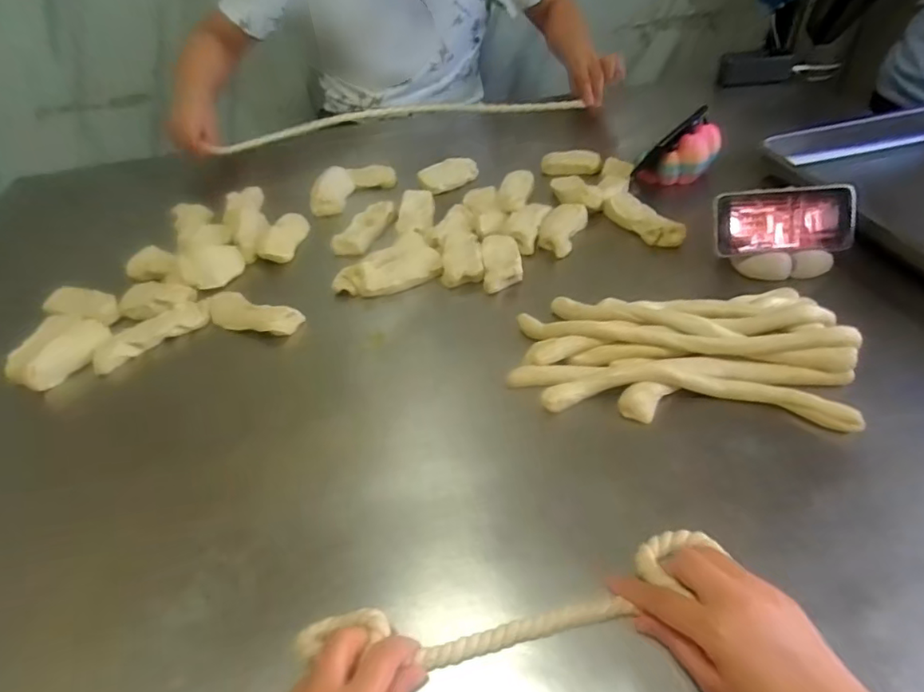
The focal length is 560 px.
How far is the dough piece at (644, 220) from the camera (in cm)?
75.8
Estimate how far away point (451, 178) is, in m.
0.873
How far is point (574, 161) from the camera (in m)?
0.879
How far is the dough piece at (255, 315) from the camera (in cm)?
66.7
